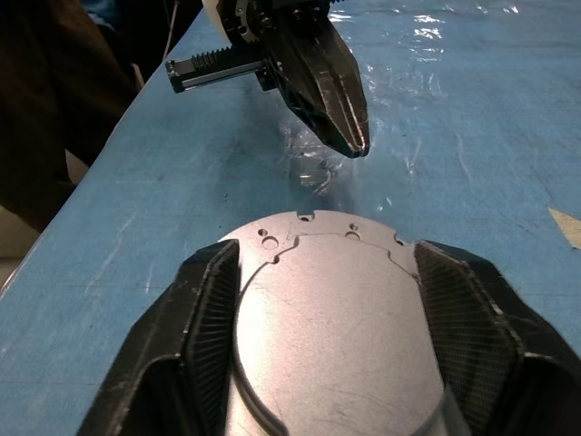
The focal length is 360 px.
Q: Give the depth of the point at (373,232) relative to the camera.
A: around 0.111 metres
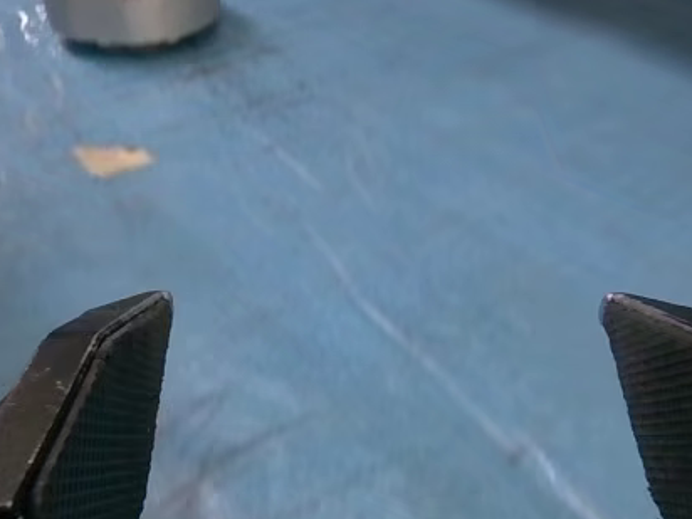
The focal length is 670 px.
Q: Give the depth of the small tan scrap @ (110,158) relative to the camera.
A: around 0.262 metres
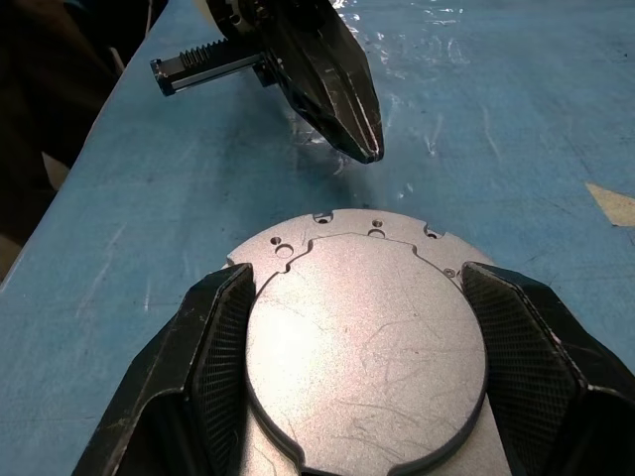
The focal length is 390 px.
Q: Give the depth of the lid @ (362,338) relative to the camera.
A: around 0.082 metres
